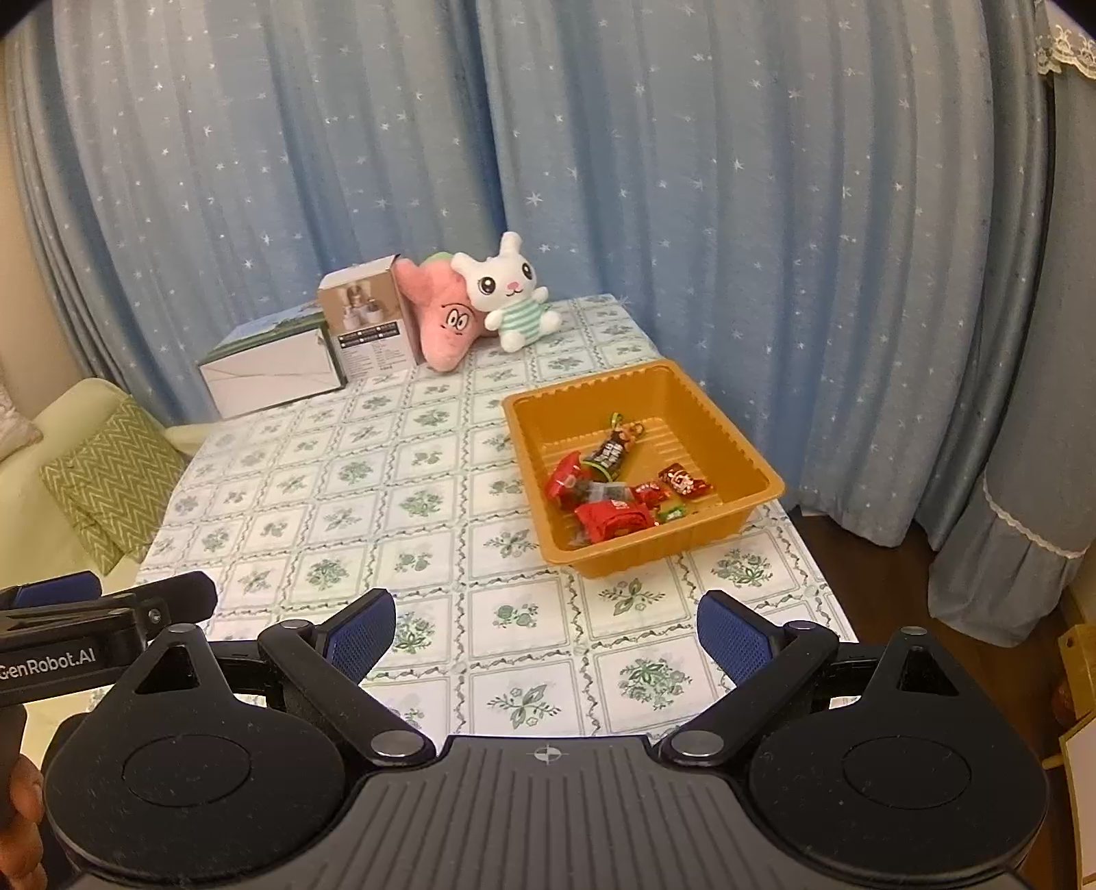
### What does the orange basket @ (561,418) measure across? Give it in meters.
roughly 0.213 m

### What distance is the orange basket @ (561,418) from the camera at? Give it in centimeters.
roughly 60.8 cm

